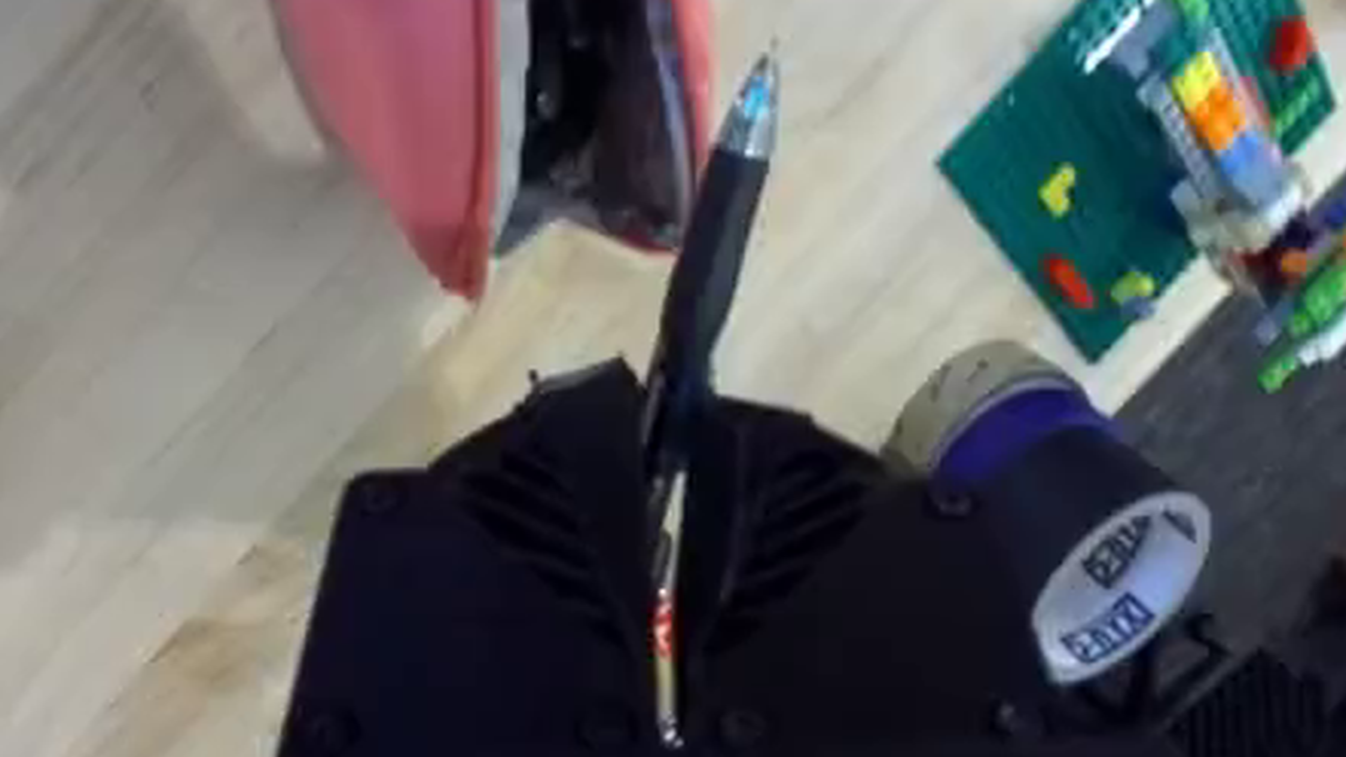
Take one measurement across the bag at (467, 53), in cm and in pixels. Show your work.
Actual size ≈ 9.7 cm
Edges: (288, 53), (706, 53)
Apparent size = 706 - 288 = 418 px
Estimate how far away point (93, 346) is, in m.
0.316
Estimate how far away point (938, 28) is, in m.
0.395
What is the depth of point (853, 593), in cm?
14.7
